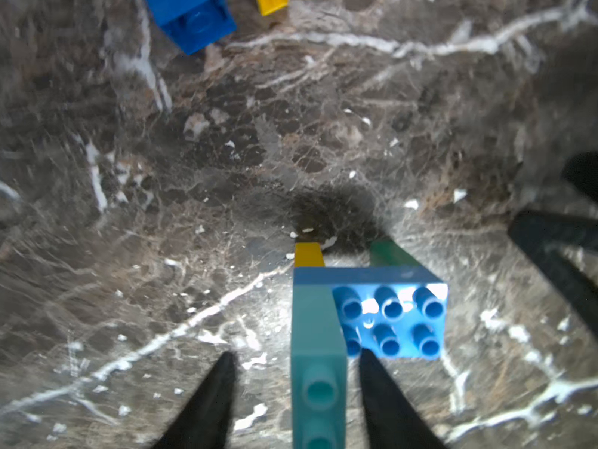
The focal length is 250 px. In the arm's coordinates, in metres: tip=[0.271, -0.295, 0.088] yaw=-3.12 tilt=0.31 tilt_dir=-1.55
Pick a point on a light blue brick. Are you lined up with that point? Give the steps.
Light blue brick: at (391, 319)
Spot straight below the gripper: (293, 360)
Gap right in the picture: about 0.039 m
Gap up in the picture: about 0.011 m
Picture right, in the arm's axes = (cos(yaw), sin(yaw)) = (cos(-3.12), sin(-3.12)) = (-1.000, -0.022)
Picture up, in the arm's axes = (-sin(yaw), cos(yaw)) = (0.022, -1.000)
Move = gap right * picture right + gap up * picture up = 0.039 * (-1.000, -0.022) + 0.011 * (0.022, -1.000) = (-0.039, -0.012) m
New position = tip + move = (0.271, -0.295) + (-0.039, -0.012) = (0.232, -0.307) m
Length of the move = sqrt((-0.039)^2 + (-0.012)^2) = 0.041 m
Lined up (within 0.02 m)? 0.041 >= 0.02, so no
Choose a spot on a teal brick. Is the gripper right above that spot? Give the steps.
Teal brick: at (317, 350)
Spot straight below the gripper: (293, 360)
Gap right in the picture: about 0.006 m
Gap up in the picture: about 0.022 m
Picture right, in the arm's axes = (cos(yaw), sin(yaw)) = (cos(-3.12), sin(-3.12)) = (-1.000, -0.022)
Picture up, in the arm's axes = (-sin(yaw), cos(yaw)) = (0.022, -1.000)
Move = gap right * picture right + gap up * picture up = 0.006 * (-1.000, -0.022) + 0.022 * (0.022, -1.000) = (-0.006, -0.022) m
New position = tip + move = (0.271, -0.295) + (-0.006, -0.022) = (0.265, -0.317) m
Length of the move = sqrt((-0.006)^2 + (-0.022)^2) = 0.023 m
Lined up (within 0.02 m)? 0.023 >= 0.02, so no
